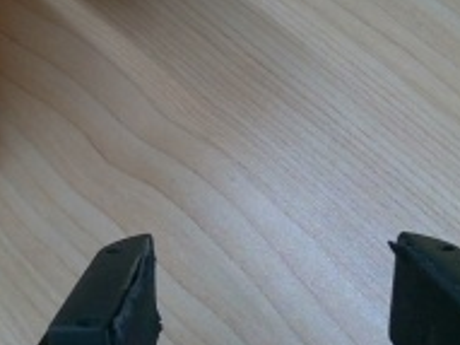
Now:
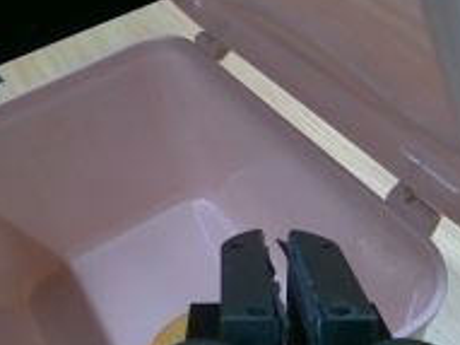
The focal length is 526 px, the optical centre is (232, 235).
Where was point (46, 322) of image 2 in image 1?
out of view
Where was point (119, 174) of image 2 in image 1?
out of view
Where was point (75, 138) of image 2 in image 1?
out of view
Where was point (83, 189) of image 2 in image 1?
out of view
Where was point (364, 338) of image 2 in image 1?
on the gripper
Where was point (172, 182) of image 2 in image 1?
out of view
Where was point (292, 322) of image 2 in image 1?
on the gripper
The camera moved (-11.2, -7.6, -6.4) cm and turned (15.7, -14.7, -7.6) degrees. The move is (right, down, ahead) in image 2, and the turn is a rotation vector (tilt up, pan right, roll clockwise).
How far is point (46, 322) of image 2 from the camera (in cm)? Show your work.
In image 1: out of view, so can't triangulate
Estimated depth ≈ 32.6 cm
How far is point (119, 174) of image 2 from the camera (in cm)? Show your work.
In image 1: out of view, so can't triangulate
Estimated depth ≈ 33.1 cm
